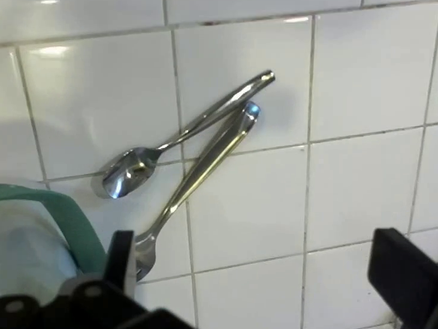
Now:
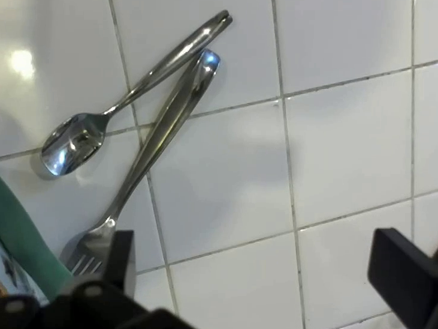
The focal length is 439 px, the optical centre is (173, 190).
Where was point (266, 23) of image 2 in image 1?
[303, 82]
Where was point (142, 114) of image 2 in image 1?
[188, 150]
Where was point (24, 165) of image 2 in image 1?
[86, 185]
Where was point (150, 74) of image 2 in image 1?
[202, 117]
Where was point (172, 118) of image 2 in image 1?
[216, 155]
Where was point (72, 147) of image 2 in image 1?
[128, 175]
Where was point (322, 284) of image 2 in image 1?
[322, 298]
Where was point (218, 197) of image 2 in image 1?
[243, 221]
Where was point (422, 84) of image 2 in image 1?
[431, 140]
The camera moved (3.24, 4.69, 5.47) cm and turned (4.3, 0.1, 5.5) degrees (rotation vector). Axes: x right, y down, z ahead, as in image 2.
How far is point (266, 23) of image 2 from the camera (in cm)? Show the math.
In image 1: (303, 82)
Lens distortion: small
Without the rotation = (303, 82) rotated by (-4.3, -0.1, -5.5) degrees = (291, 105)
Shift in y = 105 - 23 = 82 px
Pixels from centre = 105 - 190 = -85 px
Depth = (focal length * move down - pixels from centre * move ahead) / shift = (439 * 4.69 - (-85) * 5.47) / 82 = (2058.91 - (-464.95)) / 82 = 2523.86 / 82 = 30.8 cm
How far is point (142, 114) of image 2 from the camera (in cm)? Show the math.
In image 1: (188, 150)
Lens distortion: small
Without the rotation = (188, 150) rotated by (-4.3, -0.1, -5.5) degrees = (185, 182)
Shift in y = 182 - 114 = 68 px
Pixels from centre = 182 - 190 = -8 px
Depth = (focal length * move down - pixels from centre * move ahead) / shift = (439 * 4.69 - (-8) * 5.47) / 68 = (2058.91 - (-43.76)) / 68 = 2102.67 / 68 = 30.9 cm
